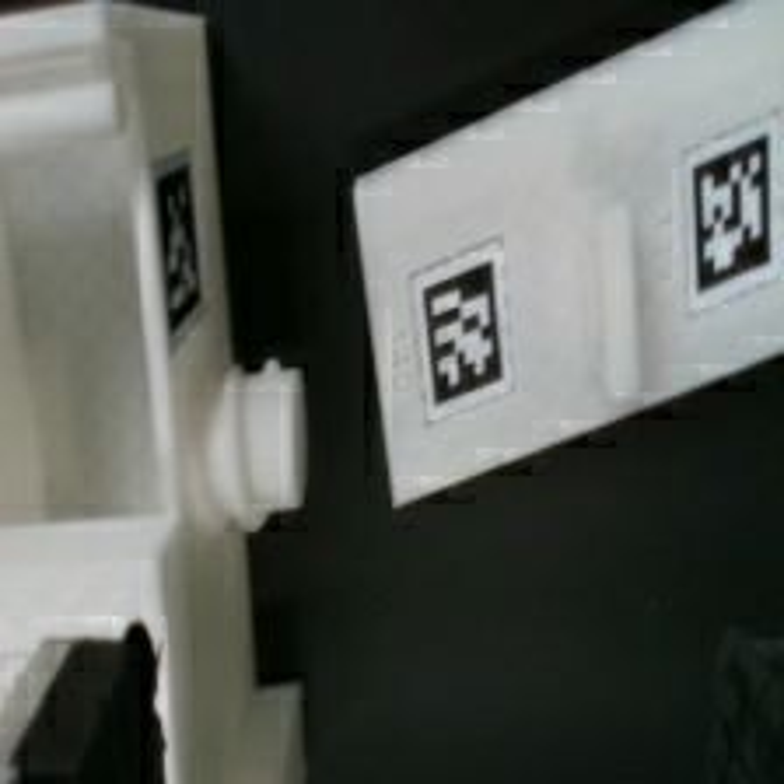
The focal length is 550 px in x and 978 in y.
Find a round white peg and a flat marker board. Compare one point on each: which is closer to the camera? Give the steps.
Round white peg: at (264, 439), depth ≈ 13.4 cm
Flat marker board: at (561, 299), depth ≈ 15.4 cm
Depths: 13.4 < 15.4
Closer to the camera: round white peg
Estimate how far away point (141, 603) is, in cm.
12.0
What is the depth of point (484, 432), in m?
0.16
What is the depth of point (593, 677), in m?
0.19
